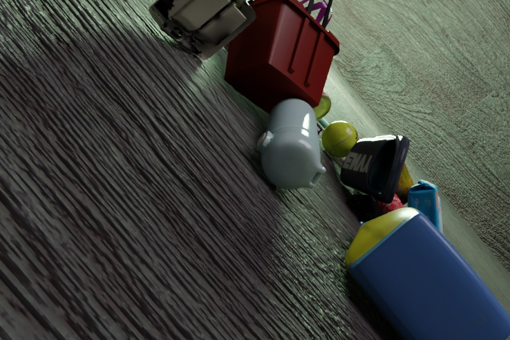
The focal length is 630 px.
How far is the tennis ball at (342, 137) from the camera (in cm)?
112.4
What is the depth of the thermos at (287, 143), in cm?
76.2
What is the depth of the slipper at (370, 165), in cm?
105.1
